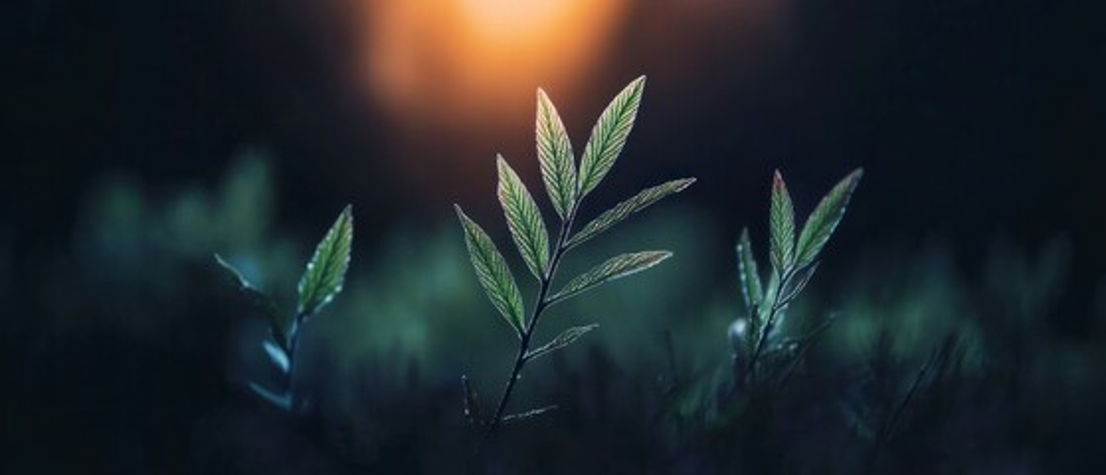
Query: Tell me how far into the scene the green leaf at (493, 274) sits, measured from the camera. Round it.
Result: 54 centimeters
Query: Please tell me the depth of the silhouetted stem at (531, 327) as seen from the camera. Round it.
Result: 54 centimeters
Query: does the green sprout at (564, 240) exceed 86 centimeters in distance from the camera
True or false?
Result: False
